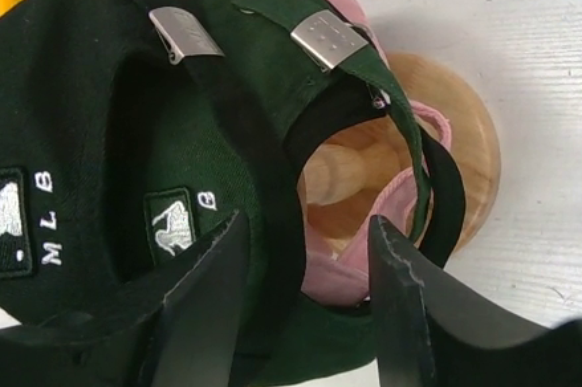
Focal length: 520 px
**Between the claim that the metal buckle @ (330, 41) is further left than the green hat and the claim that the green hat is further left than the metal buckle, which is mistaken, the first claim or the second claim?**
the first claim

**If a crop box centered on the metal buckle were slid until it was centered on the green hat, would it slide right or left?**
left

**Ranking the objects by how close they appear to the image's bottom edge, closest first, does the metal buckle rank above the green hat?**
no

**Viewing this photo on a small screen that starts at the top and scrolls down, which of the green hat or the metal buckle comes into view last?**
the green hat

